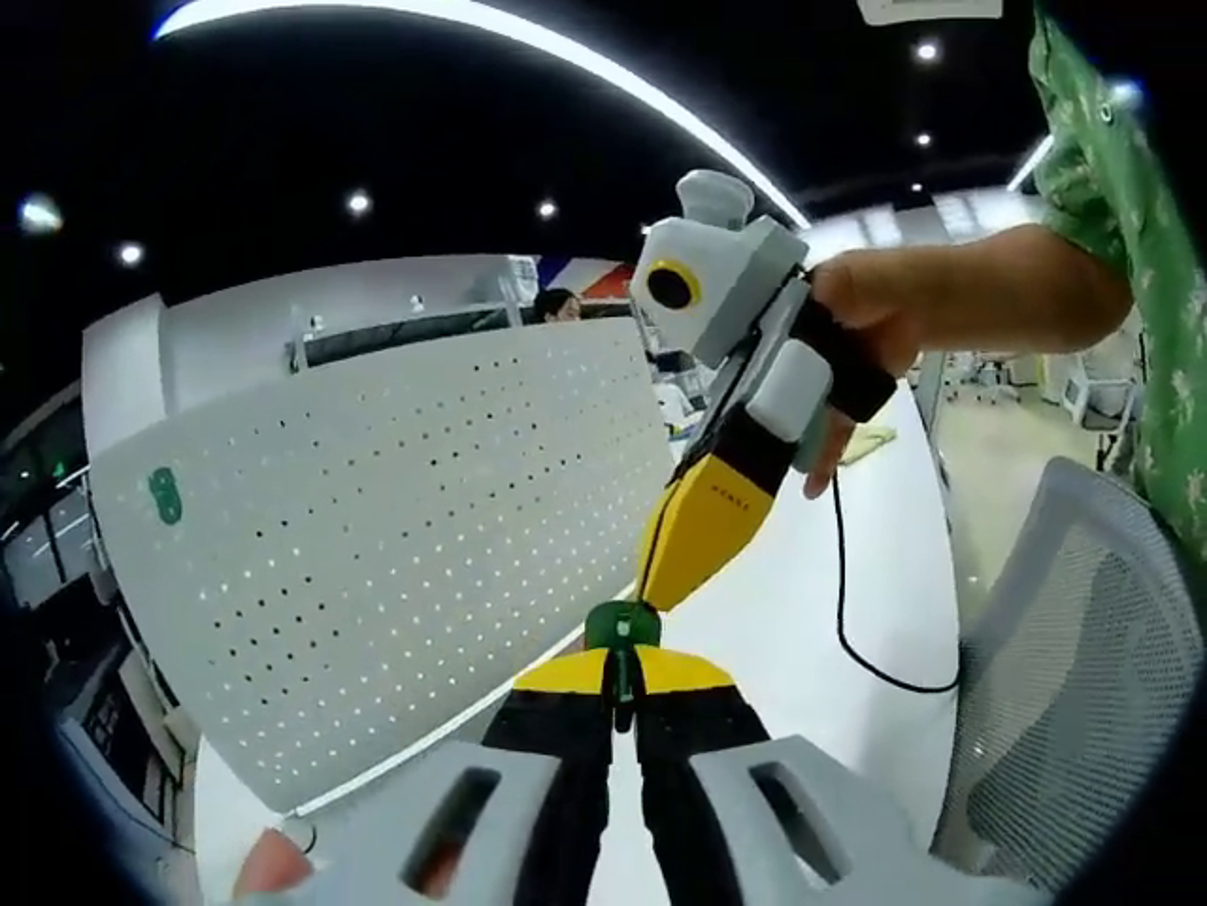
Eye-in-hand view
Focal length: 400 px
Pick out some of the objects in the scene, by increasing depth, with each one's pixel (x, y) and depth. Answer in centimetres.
- white perforated board: [325, 567], 26.2 cm
- yellow cloth: [866, 438], 81.5 cm

